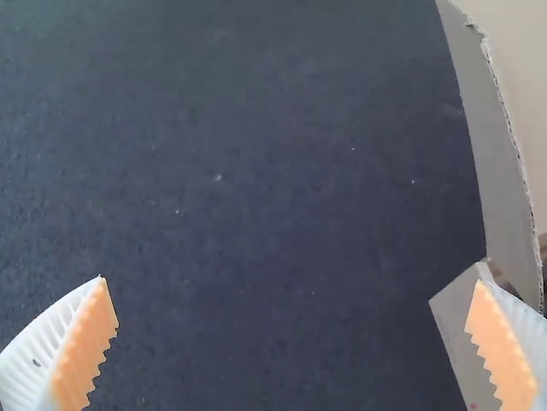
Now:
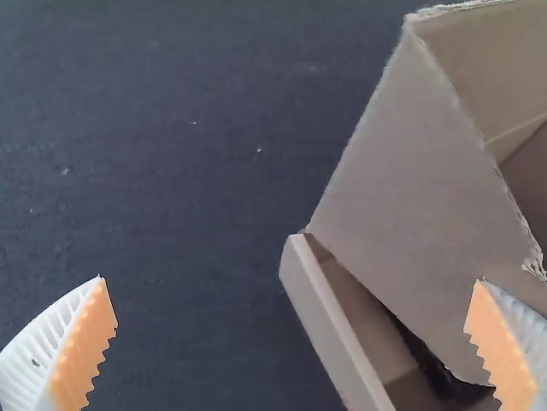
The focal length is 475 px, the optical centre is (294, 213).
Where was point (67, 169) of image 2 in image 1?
[220, 175]
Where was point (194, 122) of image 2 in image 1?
[352, 148]
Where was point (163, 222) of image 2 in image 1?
[322, 238]
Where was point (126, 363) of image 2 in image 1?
[271, 369]
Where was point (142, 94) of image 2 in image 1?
[299, 114]
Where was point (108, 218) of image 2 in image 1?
[264, 229]
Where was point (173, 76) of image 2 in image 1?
[330, 101]
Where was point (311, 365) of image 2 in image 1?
[444, 380]
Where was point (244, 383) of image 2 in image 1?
[384, 393]
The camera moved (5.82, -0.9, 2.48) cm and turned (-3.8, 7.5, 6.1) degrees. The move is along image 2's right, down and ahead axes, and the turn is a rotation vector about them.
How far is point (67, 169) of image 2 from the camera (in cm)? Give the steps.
In image 1: (220, 175)
Lens distortion: too large to triangulate
Estimated depth ≈ 28.6 cm
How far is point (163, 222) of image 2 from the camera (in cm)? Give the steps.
In image 1: (322, 238)
Lens distortion: small
With the camera's turn undone = (322, 238) rotated by (3.8, -7.5, -6.1) degrees = (261, 207)
Shift in x = 261 - 163 = 98 px
Pixels from centre = 261 - 294 = -33 px
Depth = (focal length * move right - pixels from centre * move ahead) / shift = (475 * 5.82 - (-33) * 2.48) / 98 = (2764.5 - (-81.84)) / 98 = 2846.34 / 98 = 29.0 cm
